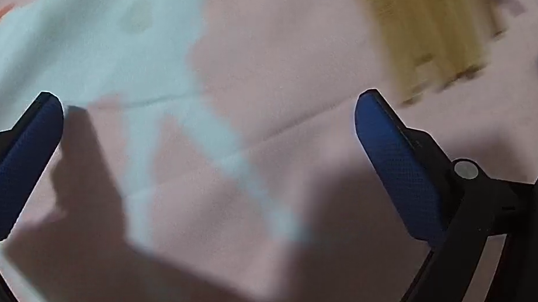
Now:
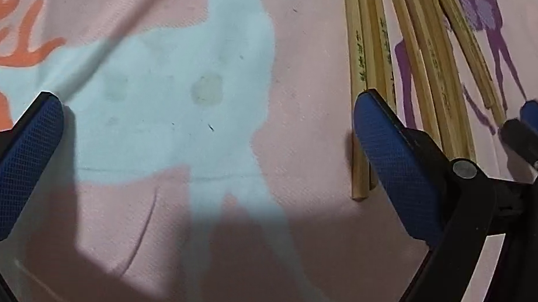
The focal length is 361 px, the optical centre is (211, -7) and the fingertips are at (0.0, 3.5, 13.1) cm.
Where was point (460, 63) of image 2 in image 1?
out of view
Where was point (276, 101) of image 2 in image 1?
[214, 14]
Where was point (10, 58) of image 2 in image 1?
out of view
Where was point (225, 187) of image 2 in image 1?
[161, 109]
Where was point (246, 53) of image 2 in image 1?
out of view
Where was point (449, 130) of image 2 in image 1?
[452, 14]
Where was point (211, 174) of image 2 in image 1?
[144, 98]
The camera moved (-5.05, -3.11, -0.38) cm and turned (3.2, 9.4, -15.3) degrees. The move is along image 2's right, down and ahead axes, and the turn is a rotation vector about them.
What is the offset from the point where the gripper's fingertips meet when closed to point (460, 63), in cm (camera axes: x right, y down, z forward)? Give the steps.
Match in image 1: out of view, so can't triangulate
Depth ≈ 18.8 cm
Right of the camera ≈ 16.0 cm
Down from the camera ≈ 4.5 cm
Offset = (right, down, depth) − fingertips = (16.0, 4.5, 18.8) − (0.0, 3.5, 13.1) = (16.0, 1.0, 5.7) cm
If I closed now, would that point be between the fingertips? no
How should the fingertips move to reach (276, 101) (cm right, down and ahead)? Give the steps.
Match in image 1: (214, 14)
Lens distortion: small
With the camera's turn undone = (214, 14) rotated by (-3.2, -9.4, 15.3) degrees = (146, 27)
Parallax in x = 146 − 276 = -130 px
Pixels from centre = 146 − 211 = -65 px
Depth = (focal length × move right − pixels from centre × move ahead) ÷ parallax = (361 × (-5.05) − (-65) × (-0.38)) ÷ (-130) = (-1823.05 − 24.7) ÷ (-130) = -1847.75 ÷ (-130) = 14.2 cm
Right of the camera ≈ 2.7 cm
Down from the camera ≈ 4.5 cm
Offset = (right, down, depth) − fingertips = (2.7, 4.5, 14.2) − (0.0, 3.5, 13.1) = (2.7, 1.0, 1.1) cm
If I closed now, would that point be between the fingertips? maybe
